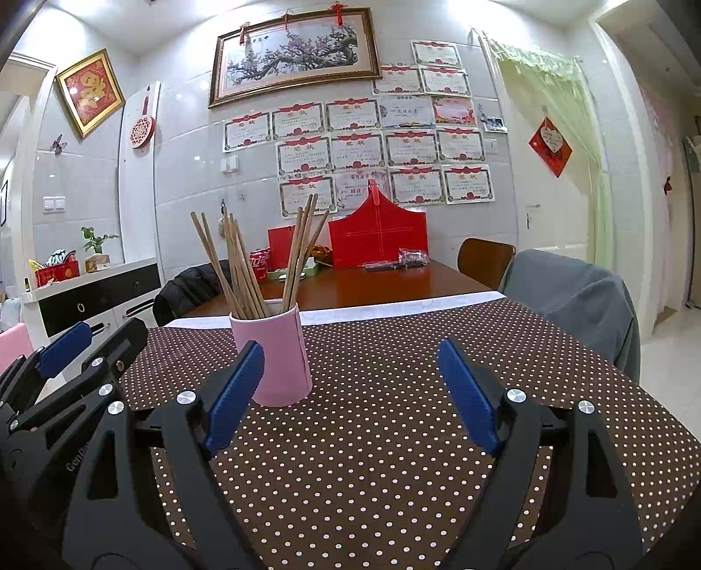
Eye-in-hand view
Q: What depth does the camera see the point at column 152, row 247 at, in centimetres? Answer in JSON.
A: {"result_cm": 116.5}
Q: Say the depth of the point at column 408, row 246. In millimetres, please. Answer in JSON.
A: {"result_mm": 1023}
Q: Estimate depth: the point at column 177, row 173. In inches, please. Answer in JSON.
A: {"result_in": 44.6}
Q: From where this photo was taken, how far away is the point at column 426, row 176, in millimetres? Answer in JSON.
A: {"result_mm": 1142}
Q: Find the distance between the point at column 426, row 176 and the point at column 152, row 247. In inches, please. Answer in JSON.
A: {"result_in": 56.6}
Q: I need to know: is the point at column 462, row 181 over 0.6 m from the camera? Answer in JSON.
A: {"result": true}
